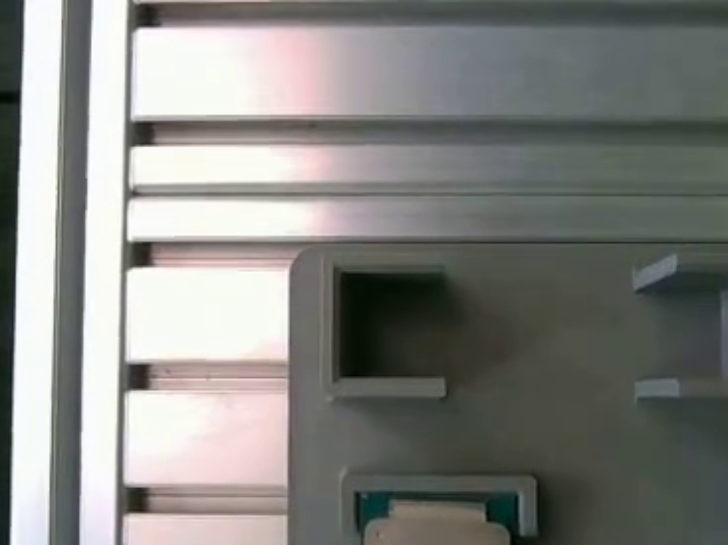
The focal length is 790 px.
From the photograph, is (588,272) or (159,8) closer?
(588,272)

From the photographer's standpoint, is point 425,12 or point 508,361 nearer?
point 508,361

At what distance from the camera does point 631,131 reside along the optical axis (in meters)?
0.257

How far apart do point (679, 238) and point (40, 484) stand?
0.723ft

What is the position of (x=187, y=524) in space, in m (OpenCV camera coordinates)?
(-0.056, 0.081, 0.248)

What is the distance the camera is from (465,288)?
0.808 ft

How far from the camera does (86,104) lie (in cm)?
26.9

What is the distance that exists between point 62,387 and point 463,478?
0.132m

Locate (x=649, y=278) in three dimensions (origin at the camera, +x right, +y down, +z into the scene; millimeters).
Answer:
(83, 2, 228)

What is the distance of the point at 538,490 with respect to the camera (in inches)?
9.29

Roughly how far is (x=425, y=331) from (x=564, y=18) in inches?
4.49

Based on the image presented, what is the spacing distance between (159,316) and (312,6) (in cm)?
11.4

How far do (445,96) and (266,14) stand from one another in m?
0.066

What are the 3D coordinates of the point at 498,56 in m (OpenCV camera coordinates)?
(0.044, -0.070, 0.262)

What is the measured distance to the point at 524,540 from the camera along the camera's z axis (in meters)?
0.234

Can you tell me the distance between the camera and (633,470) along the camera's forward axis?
0.235 metres

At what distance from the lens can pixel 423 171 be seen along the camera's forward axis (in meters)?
0.259

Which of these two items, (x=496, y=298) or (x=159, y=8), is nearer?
(x=496, y=298)

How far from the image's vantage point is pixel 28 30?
272 millimetres

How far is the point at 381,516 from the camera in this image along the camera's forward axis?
0.225 metres

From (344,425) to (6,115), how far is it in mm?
1081
